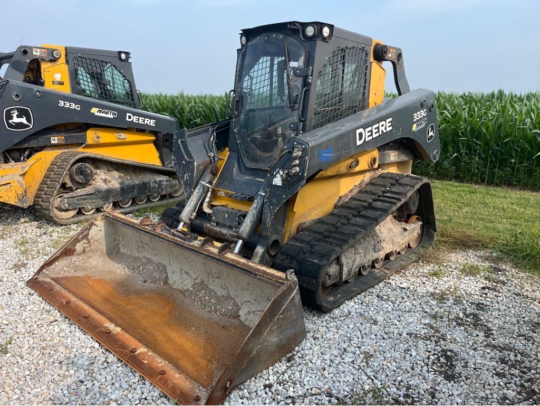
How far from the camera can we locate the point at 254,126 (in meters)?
4.40

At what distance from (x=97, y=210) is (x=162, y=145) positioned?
159 cm

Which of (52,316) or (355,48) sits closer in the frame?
(52,316)

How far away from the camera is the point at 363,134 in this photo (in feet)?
13.1

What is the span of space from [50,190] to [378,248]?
4176 mm

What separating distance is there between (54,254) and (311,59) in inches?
112

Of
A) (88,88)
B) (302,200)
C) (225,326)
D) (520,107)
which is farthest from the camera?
(520,107)

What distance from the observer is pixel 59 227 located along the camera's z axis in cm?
608

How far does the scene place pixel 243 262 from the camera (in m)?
3.17

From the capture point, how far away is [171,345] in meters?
3.04

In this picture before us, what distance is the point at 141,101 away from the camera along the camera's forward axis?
26.7ft

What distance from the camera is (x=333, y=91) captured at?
421 centimetres

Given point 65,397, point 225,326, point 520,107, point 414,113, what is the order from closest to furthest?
point 65,397, point 225,326, point 414,113, point 520,107

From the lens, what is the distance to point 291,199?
3854mm

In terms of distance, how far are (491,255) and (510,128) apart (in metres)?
4.61

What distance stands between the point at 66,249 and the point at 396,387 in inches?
120

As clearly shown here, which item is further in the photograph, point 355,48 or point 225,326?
point 355,48

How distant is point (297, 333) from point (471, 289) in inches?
79.7

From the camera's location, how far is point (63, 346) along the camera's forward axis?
318 centimetres

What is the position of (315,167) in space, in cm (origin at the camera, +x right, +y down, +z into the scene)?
(35, -27, 355)

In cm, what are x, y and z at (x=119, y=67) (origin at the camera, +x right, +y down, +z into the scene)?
(-243, -218, 741)

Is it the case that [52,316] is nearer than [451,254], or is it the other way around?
[52,316]

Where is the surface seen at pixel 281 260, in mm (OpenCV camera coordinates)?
(88, 440, 3551)
